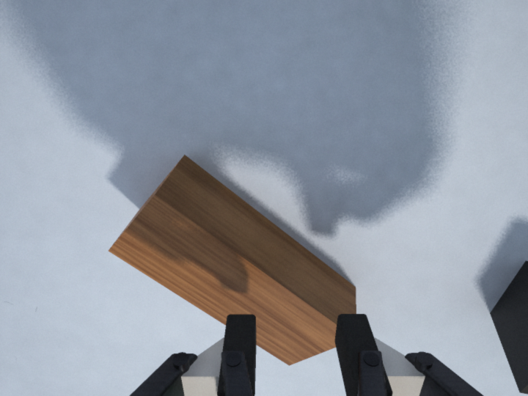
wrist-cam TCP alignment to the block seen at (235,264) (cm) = left: 2 and up: 2
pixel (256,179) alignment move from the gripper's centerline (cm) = left: 1 and up: 4
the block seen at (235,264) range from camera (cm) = 12
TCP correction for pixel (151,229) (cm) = left: 5 and up: 3
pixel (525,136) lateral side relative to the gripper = right
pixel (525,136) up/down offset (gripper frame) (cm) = up: 6
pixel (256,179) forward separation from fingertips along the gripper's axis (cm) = 3
